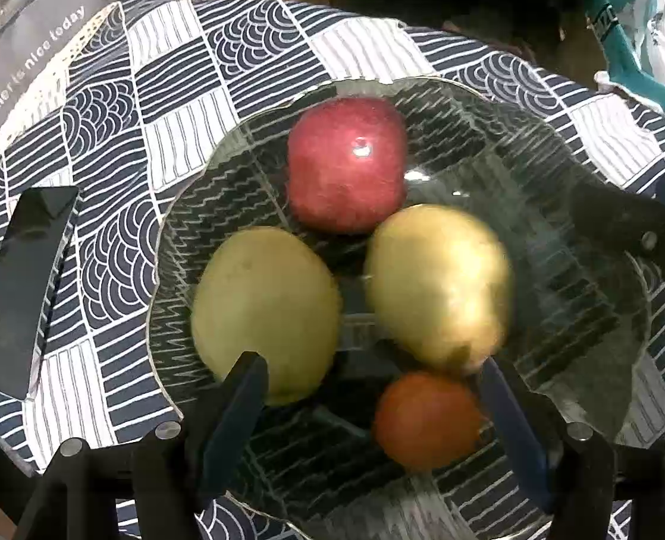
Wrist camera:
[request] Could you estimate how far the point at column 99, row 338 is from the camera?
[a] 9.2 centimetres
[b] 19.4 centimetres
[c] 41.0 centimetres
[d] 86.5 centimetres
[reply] [b] 19.4 centimetres
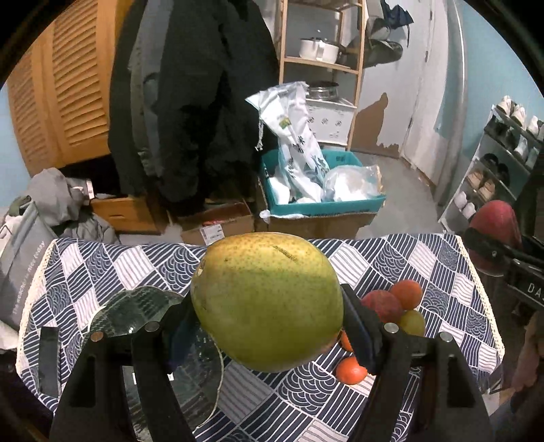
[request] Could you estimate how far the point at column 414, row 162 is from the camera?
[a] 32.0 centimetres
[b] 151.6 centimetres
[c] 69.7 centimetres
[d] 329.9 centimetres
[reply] [b] 151.6 centimetres
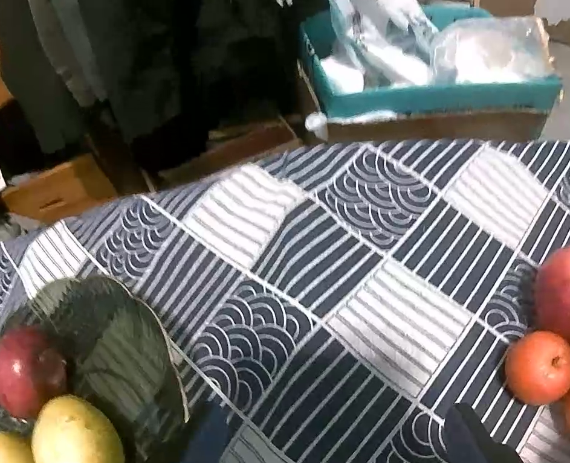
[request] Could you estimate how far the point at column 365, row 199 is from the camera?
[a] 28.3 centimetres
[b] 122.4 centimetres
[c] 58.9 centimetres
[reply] [a] 28.3 centimetres
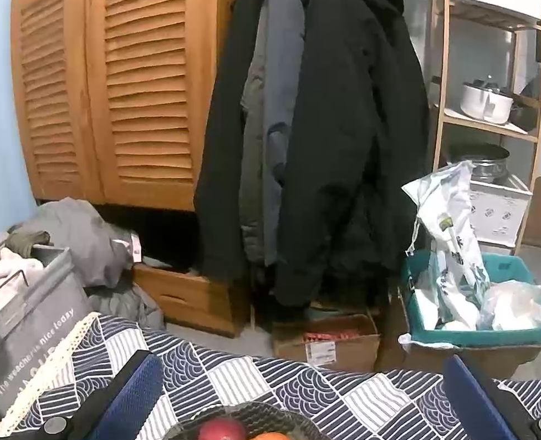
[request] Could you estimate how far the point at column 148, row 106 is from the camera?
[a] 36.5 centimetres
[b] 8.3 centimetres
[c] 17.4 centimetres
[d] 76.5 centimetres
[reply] [d] 76.5 centimetres
